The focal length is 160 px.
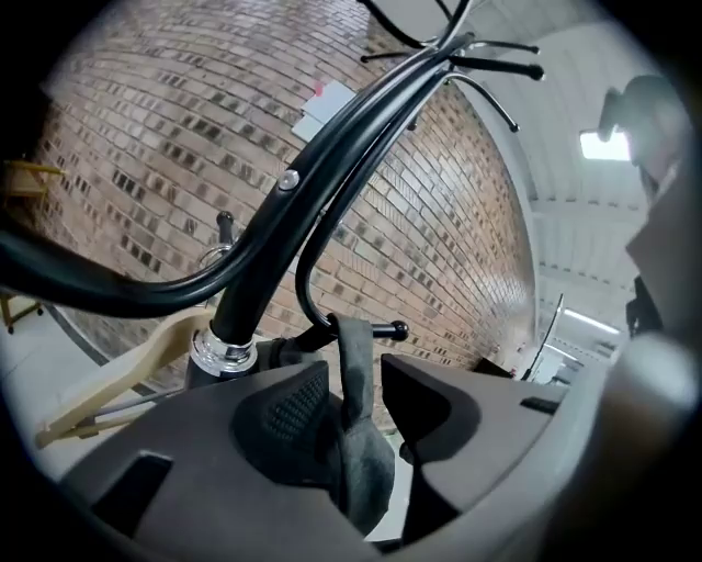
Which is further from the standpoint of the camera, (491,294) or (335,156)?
(491,294)

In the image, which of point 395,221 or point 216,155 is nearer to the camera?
point 216,155

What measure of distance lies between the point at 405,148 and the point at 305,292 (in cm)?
76.1

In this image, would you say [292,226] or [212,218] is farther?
[212,218]

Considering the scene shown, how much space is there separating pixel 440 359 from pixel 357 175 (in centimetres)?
131.6

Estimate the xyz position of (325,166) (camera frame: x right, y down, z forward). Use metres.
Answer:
(-0.016, -0.072, 0.090)

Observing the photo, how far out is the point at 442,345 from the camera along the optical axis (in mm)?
1008

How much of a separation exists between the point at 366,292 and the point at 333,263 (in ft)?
0.610

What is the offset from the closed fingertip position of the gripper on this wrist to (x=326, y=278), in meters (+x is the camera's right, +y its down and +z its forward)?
(-0.100, -0.064, 0.487)

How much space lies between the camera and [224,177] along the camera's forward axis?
390 mm

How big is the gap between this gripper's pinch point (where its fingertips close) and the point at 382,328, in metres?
0.043

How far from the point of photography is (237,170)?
1.311 ft

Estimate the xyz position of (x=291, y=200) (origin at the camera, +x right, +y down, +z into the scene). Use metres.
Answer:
(-0.036, -0.049, 0.091)

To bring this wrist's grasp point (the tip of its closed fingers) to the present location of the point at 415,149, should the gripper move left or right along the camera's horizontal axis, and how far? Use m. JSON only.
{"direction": "right", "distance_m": 0.268}

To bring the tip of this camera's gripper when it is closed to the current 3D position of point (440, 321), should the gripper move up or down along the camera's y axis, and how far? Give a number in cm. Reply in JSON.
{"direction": "down", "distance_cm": 18.8}

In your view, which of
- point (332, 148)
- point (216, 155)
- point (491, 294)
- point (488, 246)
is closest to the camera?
point (332, 148)

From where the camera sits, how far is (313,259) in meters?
0.114

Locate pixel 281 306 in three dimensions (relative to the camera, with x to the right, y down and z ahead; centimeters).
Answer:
(-25.1, 9.2, 56.2)

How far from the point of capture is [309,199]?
9.4 cm

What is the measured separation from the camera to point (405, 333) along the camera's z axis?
0.154m

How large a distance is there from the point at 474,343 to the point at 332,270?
1442 mm

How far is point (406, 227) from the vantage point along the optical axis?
26.09 inches

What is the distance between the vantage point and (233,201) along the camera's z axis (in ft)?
1.384

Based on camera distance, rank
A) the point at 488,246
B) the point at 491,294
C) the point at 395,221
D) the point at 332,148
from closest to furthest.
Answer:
the point at 332,148 < the point at 395,221 < the point at 488,246 < the point at 491,294

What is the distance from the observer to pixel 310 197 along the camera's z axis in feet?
0.309

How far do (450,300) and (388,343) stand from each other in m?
0.458

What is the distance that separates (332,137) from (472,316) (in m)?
1.388
